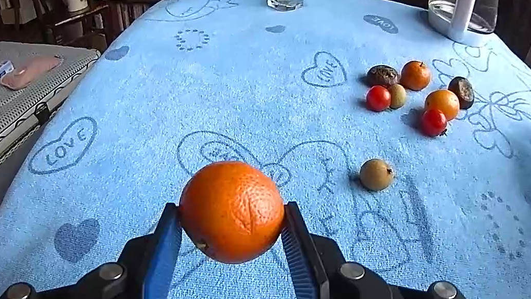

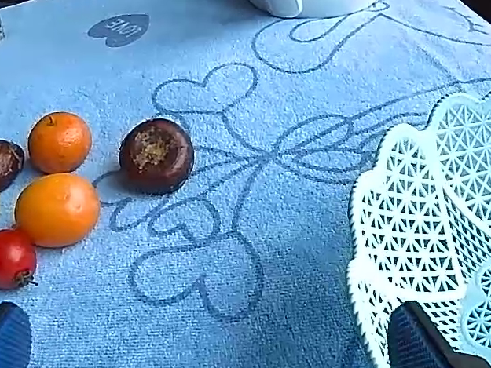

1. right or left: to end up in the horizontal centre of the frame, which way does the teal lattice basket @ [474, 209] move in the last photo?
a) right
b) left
b
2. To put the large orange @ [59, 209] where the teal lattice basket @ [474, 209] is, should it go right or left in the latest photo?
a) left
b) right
b
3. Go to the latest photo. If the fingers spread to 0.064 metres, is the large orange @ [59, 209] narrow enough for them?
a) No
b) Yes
b
